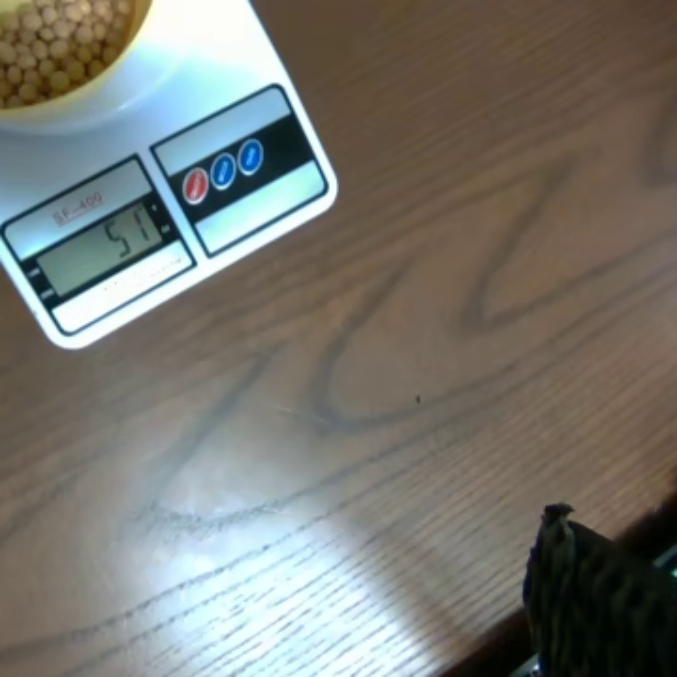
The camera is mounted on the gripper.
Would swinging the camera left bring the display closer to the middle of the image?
Yes
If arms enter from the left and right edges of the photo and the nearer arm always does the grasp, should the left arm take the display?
Yes
